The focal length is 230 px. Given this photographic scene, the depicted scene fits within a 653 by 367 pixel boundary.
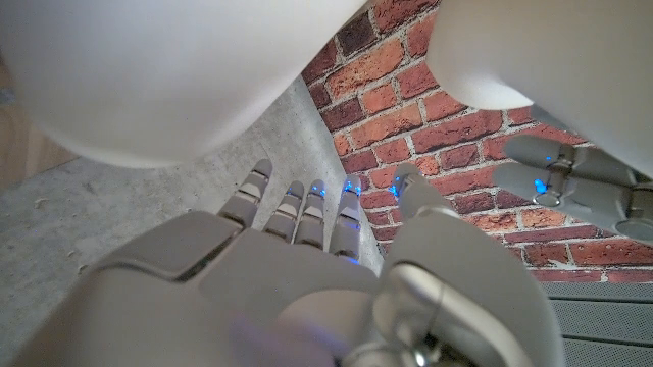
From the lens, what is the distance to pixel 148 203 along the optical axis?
0.36 meters

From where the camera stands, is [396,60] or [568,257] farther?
[568,257]

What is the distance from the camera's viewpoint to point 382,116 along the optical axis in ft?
1.92

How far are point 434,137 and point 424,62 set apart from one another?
6.33 inches

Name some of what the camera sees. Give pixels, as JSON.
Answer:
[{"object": "foam", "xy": [153, 70]}]

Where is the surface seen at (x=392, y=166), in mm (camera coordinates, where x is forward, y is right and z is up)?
(647, 175, 66)

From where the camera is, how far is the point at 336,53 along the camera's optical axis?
545 mm

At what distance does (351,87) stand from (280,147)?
23.6 cm

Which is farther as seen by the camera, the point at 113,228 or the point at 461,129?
the point at 461,129

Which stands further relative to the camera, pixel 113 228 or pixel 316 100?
pixel 316 100

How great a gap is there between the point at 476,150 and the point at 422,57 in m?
0.24

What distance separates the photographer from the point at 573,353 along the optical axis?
105.1cm

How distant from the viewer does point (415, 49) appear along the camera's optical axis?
0.48 meters

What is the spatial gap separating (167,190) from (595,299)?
1.80 meters

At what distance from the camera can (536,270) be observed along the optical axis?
25.21 inches

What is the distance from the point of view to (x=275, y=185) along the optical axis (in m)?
0.58

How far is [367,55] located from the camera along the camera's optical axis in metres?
0.52

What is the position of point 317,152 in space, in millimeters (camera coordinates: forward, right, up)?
(751, -43, 120)
